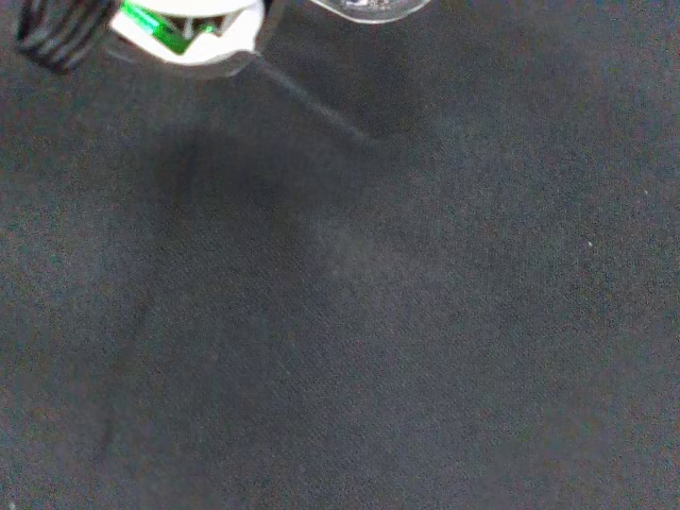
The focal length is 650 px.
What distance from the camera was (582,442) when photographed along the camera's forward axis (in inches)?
5.41

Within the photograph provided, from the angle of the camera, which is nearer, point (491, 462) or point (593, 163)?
point (491, 462)

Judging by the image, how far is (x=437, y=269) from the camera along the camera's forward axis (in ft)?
0.472

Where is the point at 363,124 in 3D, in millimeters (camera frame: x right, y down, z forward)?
(5, -31, 153)

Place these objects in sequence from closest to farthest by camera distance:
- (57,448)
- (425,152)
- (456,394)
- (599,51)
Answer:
(57,448), (456,394), (425,152), (599,51)

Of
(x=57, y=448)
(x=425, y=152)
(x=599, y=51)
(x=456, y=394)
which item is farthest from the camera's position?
(x=599, y=51)

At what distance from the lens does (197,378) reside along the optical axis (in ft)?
0.400

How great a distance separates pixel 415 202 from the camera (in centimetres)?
14.9

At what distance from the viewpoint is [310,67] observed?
0.155m

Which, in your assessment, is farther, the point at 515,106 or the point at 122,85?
the point at 515,106

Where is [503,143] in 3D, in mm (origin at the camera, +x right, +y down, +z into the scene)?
(40, -28, 162)

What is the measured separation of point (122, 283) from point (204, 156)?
1.29 inches

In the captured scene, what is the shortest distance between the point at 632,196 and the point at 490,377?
66 mm

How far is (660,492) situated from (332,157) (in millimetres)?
101

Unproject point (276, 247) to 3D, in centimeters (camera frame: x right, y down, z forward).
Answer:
(-1.4, -0.2, 13.6)

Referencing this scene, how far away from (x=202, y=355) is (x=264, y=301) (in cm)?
1.6

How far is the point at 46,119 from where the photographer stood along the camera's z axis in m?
0.133

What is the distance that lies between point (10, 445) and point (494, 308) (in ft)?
0.321

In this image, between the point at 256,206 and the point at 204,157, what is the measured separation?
1.5cm

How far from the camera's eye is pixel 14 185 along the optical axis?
0.127m

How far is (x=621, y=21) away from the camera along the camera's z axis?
0.622 feet

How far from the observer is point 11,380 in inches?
4.48

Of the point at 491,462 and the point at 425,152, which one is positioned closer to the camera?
the point at 491,462
